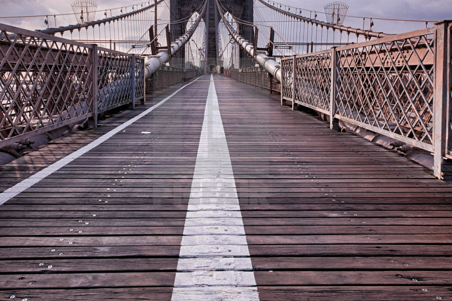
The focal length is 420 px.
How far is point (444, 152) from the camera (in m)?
3.04
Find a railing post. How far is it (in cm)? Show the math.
Location: (441, 103)
Opposite edges: (441, 21), (441, 178)
Size in the image = 178 − 21 = 157 px
Real size ≈ 113.2 cm
Distance = focal length × real size ÷ size in the image = 420 × 113.2 ÷ 157 = 302.8 cm
